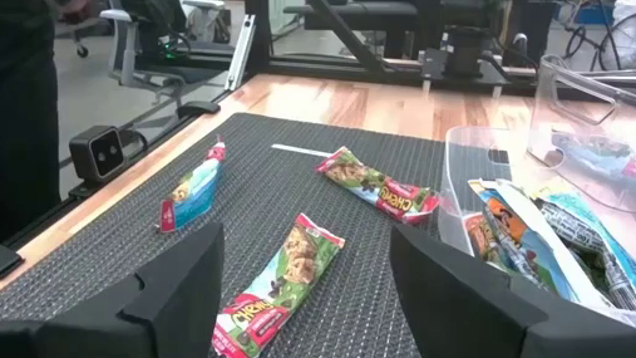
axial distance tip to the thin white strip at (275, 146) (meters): 0.387
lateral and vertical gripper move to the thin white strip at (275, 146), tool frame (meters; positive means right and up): [-0.006, -0.096]
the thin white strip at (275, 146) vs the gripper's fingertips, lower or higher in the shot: higher
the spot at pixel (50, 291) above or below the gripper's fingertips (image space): below
